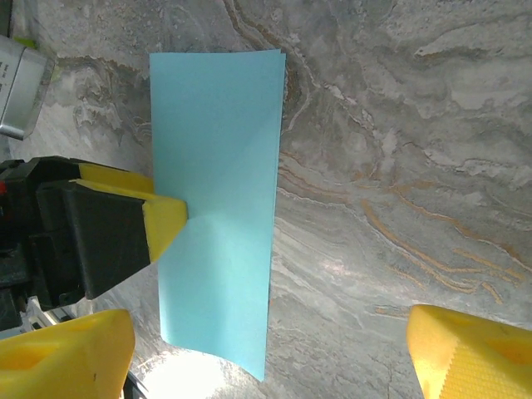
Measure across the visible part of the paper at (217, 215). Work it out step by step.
Actual span ~ 20.2 cm
Endpoints: (217, 54), (217, 355)
Span in the image = 355 - 54 = 301 px
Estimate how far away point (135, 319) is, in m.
0.325
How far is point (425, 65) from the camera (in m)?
0.115
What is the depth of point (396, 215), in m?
0.132
